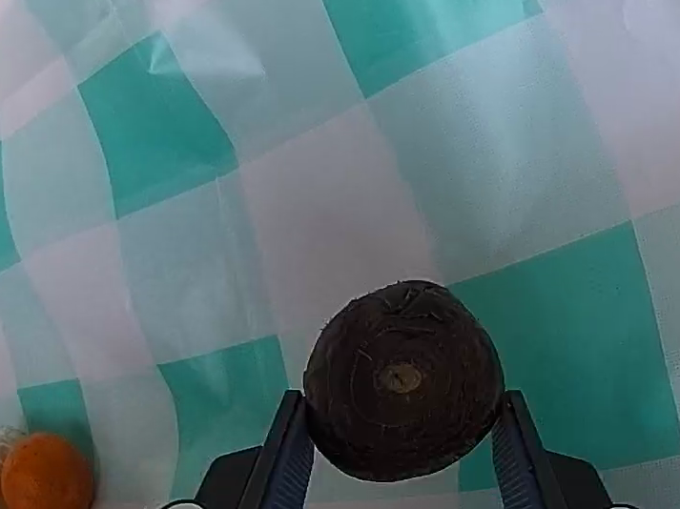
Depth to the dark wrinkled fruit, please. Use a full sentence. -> The distance between the camera and the dark wrinkled fruit comes out to 11.4 cm.
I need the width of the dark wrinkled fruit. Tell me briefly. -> For the dark wrinkled fruit, the width is 4.0 cm.
